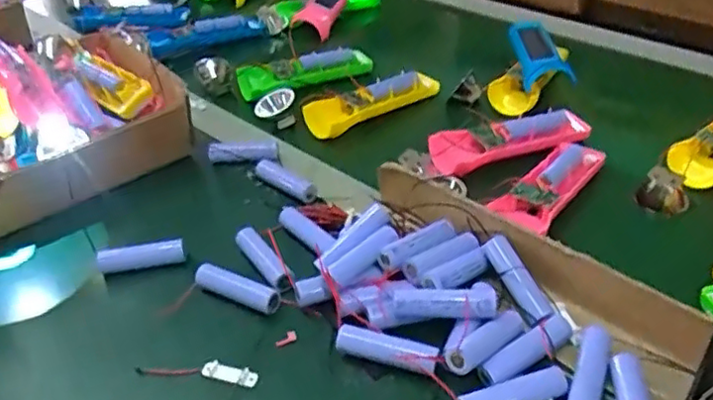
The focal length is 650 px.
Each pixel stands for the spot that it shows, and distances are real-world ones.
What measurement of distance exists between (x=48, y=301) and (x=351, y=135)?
0.34m

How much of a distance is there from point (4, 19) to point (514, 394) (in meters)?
0.75

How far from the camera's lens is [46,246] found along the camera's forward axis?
1.796 feet

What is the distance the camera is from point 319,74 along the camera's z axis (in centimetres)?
75.9

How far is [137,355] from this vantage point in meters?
0.44

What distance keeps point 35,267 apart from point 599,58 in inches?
32.40

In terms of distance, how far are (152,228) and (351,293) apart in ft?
0.68

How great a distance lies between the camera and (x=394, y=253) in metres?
0.45

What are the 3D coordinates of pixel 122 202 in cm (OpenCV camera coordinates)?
(-20.8, 0.2, 57.9)

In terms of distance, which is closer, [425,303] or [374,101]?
[425,303]

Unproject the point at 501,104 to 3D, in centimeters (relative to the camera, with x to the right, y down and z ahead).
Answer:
(15.4, -10.1, 69.4)

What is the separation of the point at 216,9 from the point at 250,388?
2.492ft

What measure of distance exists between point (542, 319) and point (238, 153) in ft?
1.08

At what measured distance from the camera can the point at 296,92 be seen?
2.267 ft

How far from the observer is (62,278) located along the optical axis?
0.51 meters

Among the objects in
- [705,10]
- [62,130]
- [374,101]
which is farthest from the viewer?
[705,10]

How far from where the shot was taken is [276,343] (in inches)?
17.36

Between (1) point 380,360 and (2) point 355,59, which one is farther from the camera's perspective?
(2) point 355,59

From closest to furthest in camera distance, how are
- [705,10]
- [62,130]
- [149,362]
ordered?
[149,362] < [62,130] < [705,10]

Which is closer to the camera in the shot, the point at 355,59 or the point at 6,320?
the point at 6,320

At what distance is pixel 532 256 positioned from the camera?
1.456 feet

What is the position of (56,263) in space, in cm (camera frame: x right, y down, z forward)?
(-24.2, 5.2, 52.8)

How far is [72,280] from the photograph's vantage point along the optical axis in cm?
50.9
